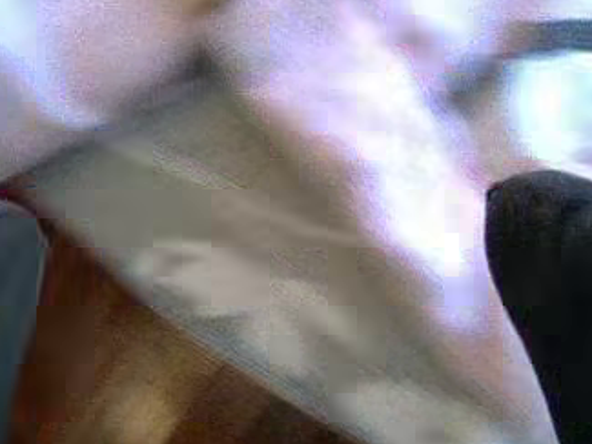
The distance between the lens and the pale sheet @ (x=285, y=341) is 27 cm.
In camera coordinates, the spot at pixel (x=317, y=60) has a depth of 22 cm.
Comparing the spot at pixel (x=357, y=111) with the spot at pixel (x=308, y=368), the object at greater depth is the spot at pixel (x=308, y=368).
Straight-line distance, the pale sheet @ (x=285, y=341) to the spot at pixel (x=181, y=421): 56 cm.
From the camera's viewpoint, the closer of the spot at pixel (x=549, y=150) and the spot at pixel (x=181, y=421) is the spot at pixel (x=549, y=150).
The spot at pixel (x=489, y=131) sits 23 cm from the camera.
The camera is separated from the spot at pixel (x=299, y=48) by 22 cm.
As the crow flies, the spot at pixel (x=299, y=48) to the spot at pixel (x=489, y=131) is 6 cm.
